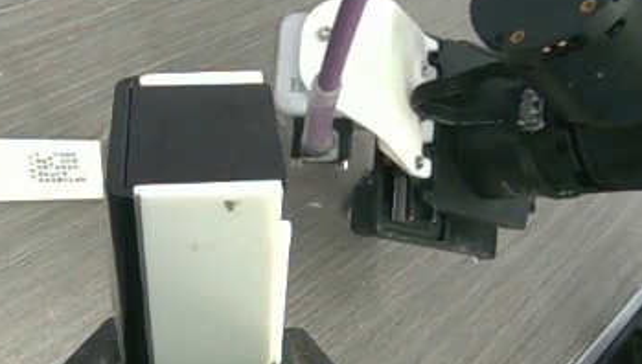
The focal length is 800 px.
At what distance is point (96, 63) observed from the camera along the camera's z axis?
1.276 feet

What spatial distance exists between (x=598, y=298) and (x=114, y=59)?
380 millimetres

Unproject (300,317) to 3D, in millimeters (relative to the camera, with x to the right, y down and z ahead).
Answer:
(-11, 71, 414)

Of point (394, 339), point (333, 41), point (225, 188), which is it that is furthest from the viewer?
point (394, 339)

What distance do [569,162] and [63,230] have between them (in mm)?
214

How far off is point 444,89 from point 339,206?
0.14 meters

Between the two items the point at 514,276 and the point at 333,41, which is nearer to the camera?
the point at 333,41

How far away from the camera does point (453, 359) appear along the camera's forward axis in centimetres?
47.3

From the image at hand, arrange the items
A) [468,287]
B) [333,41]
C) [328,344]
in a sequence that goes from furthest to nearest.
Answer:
1. [468,287]
2. [328,344]
3. [333,41]

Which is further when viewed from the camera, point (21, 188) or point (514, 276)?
point (514, 276)

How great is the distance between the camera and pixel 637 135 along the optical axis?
300 millimetres

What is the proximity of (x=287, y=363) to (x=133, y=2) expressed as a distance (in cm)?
33.6

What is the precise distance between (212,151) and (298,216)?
1.106 feet

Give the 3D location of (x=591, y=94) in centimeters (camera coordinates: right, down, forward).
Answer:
(8.4, -2.7, 26.7)

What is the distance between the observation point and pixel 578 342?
1.808 feet

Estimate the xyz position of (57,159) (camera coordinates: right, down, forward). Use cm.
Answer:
(-12.1, -1.1, 35.3)

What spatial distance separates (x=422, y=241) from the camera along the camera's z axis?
36.4cm

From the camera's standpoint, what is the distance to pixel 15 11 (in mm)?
370

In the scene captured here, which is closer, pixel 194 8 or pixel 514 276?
pixel 194 8

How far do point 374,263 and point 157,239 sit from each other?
1.207ft

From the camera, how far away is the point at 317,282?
42.9 cm

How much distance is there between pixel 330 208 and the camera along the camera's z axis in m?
0.45

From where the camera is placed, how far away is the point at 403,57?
13.14 inches
